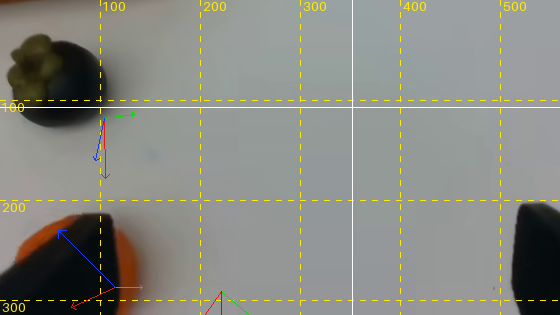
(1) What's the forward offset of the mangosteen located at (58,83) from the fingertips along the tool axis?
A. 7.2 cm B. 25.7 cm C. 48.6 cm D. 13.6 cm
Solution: B
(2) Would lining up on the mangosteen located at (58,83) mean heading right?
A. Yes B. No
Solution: B
